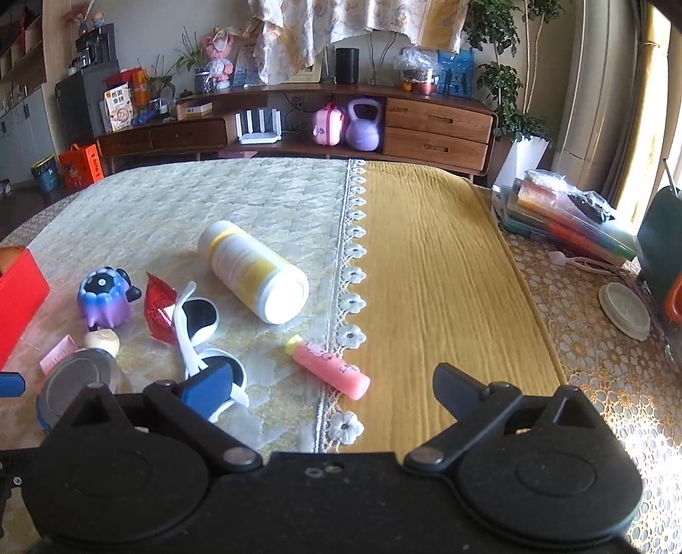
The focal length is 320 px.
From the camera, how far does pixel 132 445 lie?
0.05 metres

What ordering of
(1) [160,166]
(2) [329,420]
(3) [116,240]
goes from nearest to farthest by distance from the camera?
(2) [329,420] → (3) [116,240] → (1) [160,166]

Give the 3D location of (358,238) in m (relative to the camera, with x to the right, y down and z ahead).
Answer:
(0.024, -0.054, 0.321)

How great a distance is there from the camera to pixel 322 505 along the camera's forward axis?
4.4 centimetres

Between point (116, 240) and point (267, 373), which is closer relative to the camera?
point (267, 373)

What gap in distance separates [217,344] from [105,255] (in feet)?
0.72

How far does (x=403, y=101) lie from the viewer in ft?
3.99

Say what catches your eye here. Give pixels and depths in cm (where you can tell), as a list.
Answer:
- round lid (625, 310)
- sunglasses (200, 337): 21.7 cm
- pink tube (330, 368): 19.0 cm
- sideboard (298, 123): 167.6 cm

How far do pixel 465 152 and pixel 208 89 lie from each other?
1.45 m

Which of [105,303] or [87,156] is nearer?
[105,303]

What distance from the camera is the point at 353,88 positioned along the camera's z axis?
1321 millimetres

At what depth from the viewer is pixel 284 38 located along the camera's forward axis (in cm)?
126.2

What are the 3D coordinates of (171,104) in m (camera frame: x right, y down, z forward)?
(-1.017, -1.167, 1.544)

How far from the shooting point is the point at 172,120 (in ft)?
4.86

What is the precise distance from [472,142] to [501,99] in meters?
0.32

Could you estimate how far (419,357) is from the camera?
214mm

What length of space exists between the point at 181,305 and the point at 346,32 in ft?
5.35

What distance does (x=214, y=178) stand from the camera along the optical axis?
441mm
